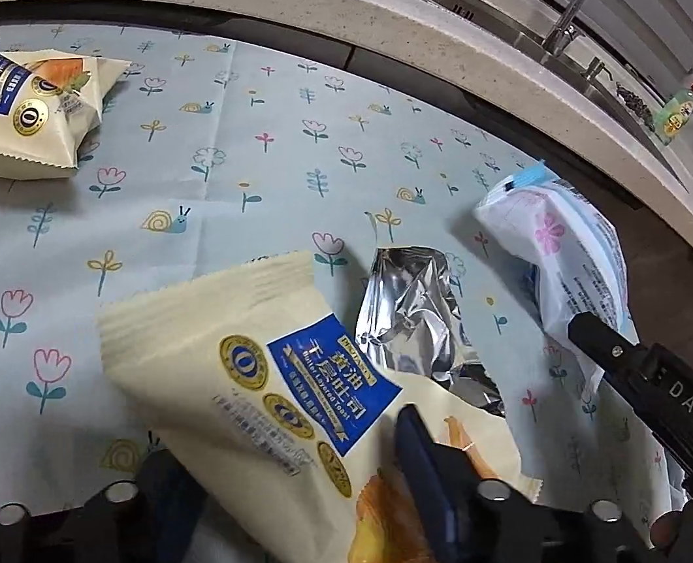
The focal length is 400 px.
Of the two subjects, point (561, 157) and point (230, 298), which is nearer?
point (230, 298)

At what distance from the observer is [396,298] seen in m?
0.153

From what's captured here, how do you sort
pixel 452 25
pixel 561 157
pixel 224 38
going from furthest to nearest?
pixel 561 157
pixel 452 25
pixel 224 38

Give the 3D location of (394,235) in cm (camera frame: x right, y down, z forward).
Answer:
(2.4, -2.3, 20.1)

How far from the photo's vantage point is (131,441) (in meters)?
0.105

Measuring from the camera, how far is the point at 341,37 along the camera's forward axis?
27.8 centimetres

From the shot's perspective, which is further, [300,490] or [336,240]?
[336,240]

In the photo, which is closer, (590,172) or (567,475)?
(567,475)

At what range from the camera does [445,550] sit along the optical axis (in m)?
0.067

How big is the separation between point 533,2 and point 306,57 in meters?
0.742

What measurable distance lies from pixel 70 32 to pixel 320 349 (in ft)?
1.100

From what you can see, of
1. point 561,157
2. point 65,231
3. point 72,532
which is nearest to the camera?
point 72,532

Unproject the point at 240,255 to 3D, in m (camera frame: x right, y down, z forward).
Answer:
(-0.043, -0.011, 0.159)

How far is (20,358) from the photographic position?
10.2 cm

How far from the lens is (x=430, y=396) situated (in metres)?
0.124

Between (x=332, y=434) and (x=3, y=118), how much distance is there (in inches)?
6.60

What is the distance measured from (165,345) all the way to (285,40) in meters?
0.287

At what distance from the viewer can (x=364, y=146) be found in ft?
0.789

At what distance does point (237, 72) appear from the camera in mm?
250

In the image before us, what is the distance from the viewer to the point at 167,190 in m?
0.166

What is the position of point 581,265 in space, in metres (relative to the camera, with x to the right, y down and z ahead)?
(0.125, -0.010, 0.187)

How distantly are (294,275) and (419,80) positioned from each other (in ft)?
0.860

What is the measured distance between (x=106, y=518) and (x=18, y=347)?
8.5cm
